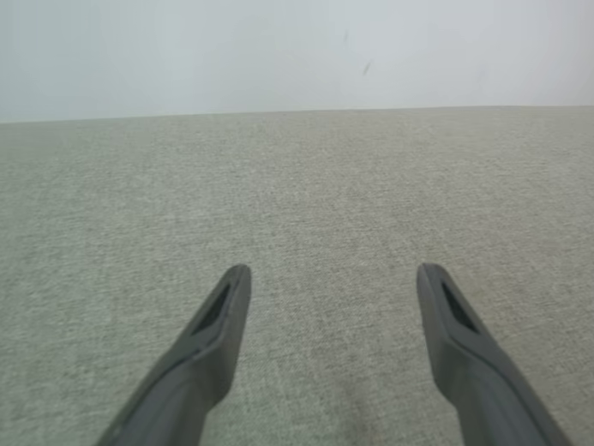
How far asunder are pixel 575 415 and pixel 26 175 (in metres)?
0.273

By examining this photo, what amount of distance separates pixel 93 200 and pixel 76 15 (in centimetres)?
30.6

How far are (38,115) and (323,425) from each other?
0.465m

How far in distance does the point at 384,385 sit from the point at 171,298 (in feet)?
0.276

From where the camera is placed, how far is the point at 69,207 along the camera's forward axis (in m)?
0.205

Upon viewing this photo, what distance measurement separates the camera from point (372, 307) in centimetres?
16.1

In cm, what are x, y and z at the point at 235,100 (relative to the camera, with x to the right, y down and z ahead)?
(-6.9, -13.7, 50.4)

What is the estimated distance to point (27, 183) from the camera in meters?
0.223

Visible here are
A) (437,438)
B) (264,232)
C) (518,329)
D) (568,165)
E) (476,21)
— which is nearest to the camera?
(437,438)

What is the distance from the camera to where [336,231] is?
0.199m

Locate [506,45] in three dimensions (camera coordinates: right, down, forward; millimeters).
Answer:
(268, -227, 538)

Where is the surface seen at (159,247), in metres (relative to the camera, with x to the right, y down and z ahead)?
(-0.058, 0.011, 0.182)

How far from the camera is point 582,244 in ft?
0.662

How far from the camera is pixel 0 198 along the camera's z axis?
0.209 metres

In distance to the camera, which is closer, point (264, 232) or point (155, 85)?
point (264, 232)

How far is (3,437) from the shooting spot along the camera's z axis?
4.49 inches

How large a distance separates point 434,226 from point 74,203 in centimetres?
17.4

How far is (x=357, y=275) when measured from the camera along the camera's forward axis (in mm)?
174

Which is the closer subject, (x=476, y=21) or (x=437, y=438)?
(x=437, y=438)

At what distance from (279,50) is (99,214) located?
349 millimetres

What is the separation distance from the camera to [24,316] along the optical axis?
149 mm

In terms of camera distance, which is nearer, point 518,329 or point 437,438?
point 437,438

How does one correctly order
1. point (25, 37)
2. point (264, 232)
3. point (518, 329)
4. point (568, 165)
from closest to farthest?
point (518, 329)
point (264, 232)
point (568, 165)
point (25, 37)
